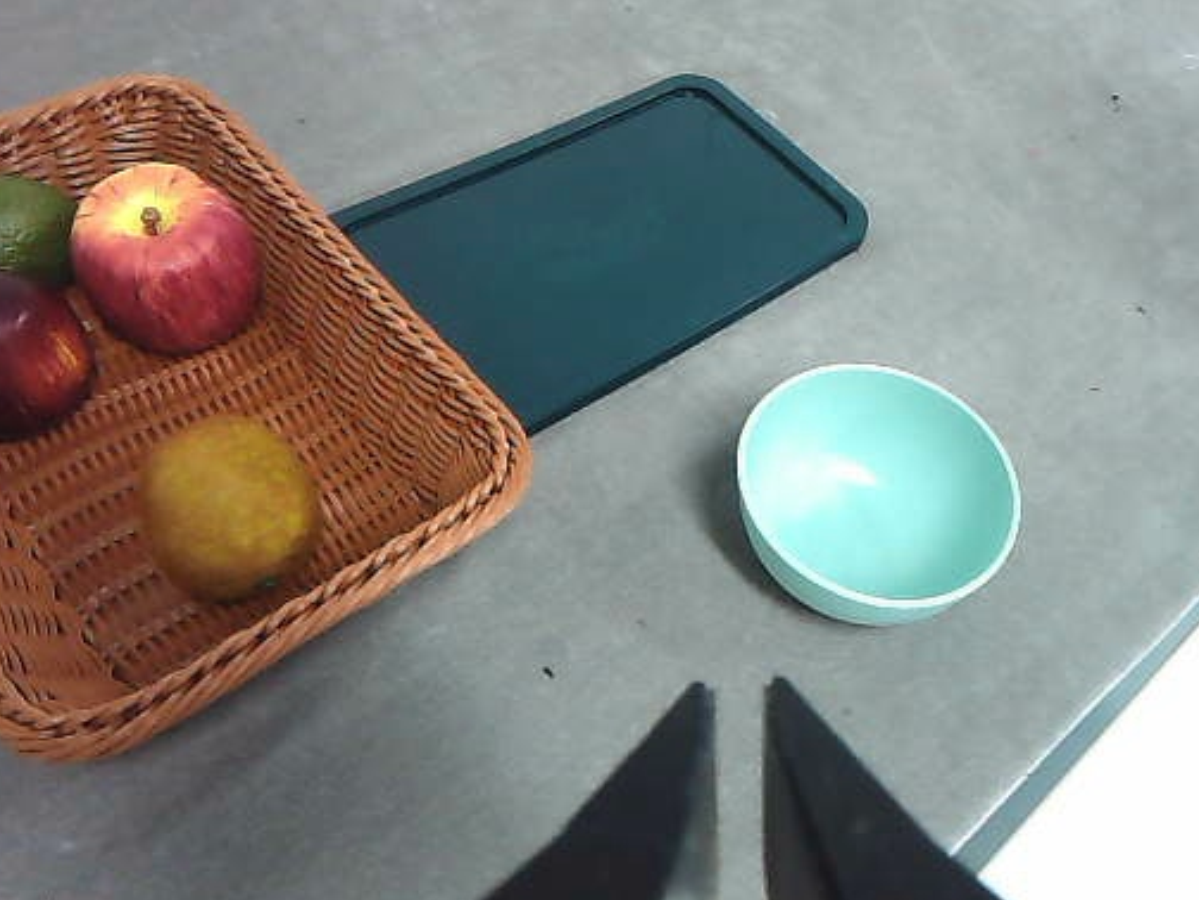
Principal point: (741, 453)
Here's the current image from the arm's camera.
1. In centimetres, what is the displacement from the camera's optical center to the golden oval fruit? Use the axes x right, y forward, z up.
(-18.3, 38.8, -1.9)
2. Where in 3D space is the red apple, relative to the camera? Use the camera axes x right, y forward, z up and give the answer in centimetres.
(-22.5, 42.7, 7.8)
